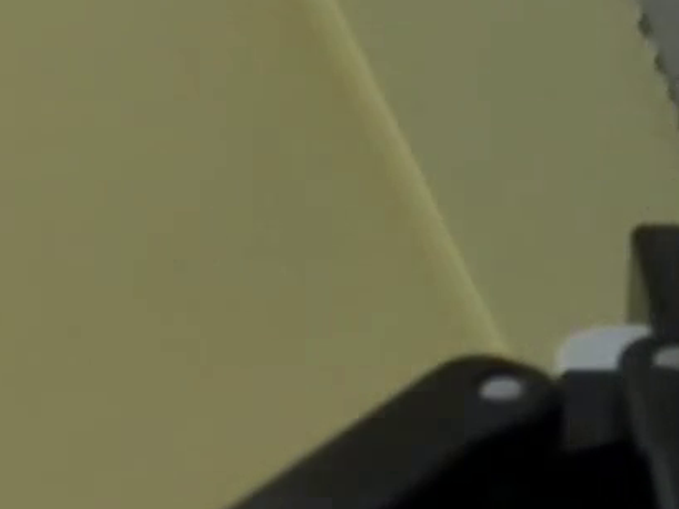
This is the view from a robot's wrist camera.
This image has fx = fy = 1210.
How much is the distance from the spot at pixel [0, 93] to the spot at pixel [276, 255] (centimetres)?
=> 8.0cm
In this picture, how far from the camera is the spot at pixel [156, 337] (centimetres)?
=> 34.3cm
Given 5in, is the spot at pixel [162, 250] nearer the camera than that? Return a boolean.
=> false
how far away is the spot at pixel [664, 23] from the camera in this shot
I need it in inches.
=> 24.4in
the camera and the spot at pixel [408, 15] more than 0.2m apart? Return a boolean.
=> true
